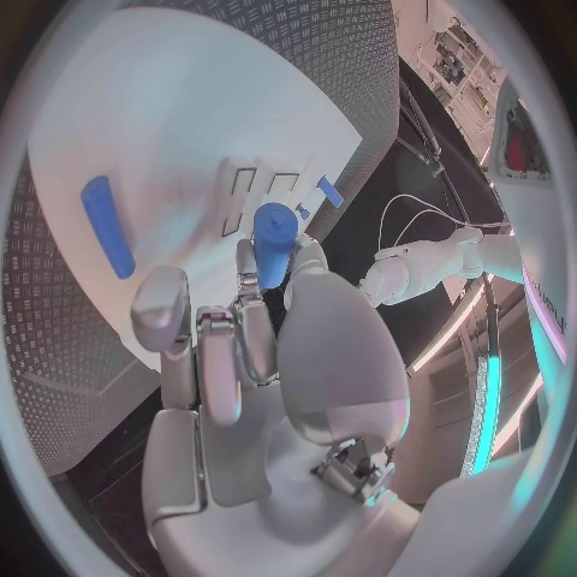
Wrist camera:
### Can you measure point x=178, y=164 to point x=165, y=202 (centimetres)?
2.1 cm.

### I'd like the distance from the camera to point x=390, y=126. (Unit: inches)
11.0 in.

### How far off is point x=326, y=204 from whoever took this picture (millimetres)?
376 mm.

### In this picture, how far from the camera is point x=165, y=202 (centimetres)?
7.9 cm.

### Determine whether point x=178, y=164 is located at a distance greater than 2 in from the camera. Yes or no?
Yes.

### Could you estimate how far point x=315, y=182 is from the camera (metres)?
0.221 m.

